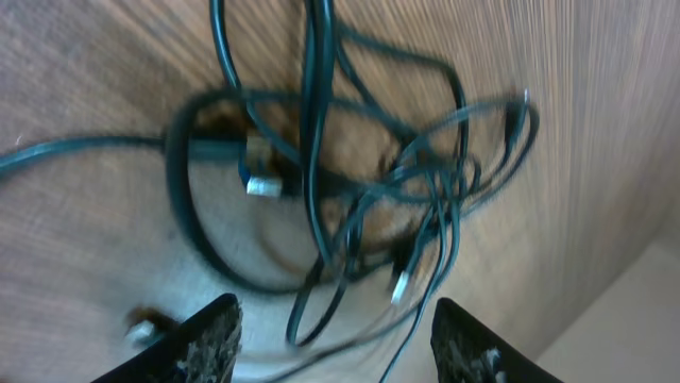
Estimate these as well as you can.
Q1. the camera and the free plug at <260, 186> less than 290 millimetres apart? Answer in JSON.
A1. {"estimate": true}

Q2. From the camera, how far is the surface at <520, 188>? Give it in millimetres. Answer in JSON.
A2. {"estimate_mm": 240}

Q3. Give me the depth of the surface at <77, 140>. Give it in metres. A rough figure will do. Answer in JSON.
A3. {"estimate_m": 0.09}

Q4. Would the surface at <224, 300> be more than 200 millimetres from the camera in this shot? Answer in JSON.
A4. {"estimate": false}

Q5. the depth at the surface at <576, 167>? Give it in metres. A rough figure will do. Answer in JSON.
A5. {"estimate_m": 0.27}

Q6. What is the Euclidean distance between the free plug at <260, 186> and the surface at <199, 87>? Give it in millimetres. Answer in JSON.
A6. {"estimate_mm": 39}

